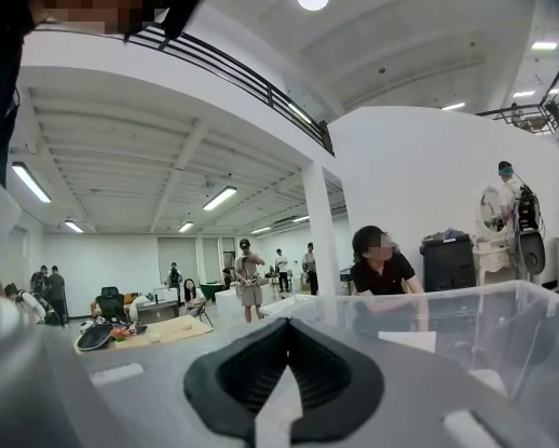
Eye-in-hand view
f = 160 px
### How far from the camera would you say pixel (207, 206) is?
325 cm.

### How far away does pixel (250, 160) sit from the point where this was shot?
254 cm.

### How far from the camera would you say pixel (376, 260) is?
88 cm.

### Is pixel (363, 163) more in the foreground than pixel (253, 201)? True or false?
True.

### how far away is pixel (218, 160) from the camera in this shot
241 cm.

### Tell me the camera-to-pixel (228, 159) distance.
242 cm.

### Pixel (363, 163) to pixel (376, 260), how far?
236 cm.

